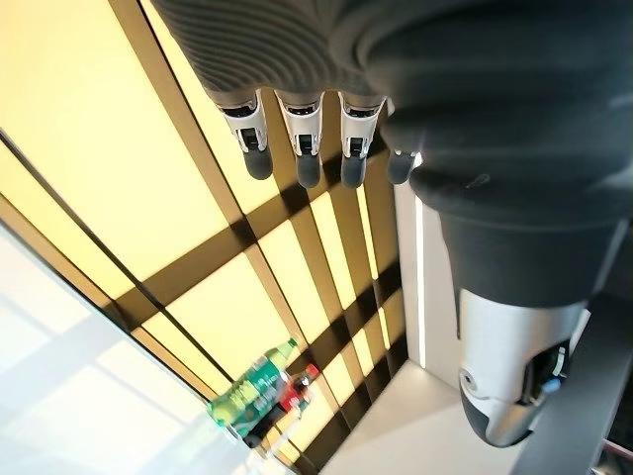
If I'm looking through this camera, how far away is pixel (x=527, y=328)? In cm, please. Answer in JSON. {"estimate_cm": 7.8}
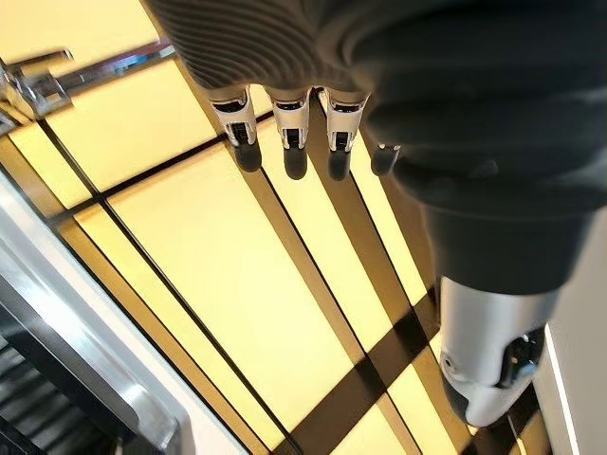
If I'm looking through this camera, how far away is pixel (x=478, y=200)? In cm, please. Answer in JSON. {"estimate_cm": 6.1}
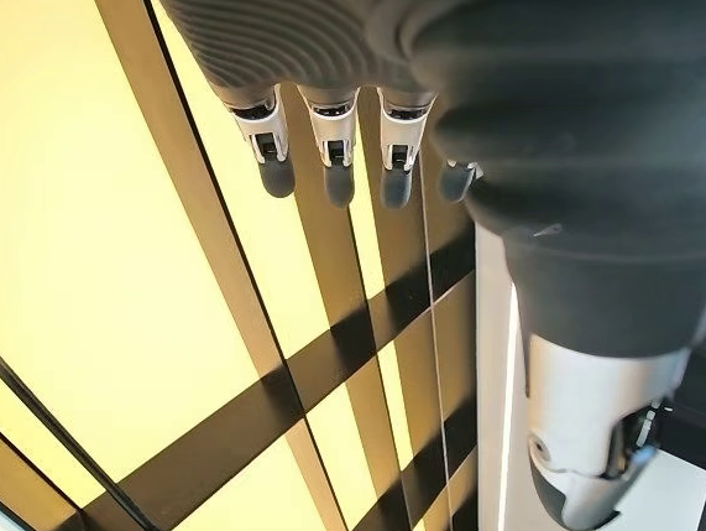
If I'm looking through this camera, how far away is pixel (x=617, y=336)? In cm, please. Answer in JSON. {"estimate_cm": 6.6}
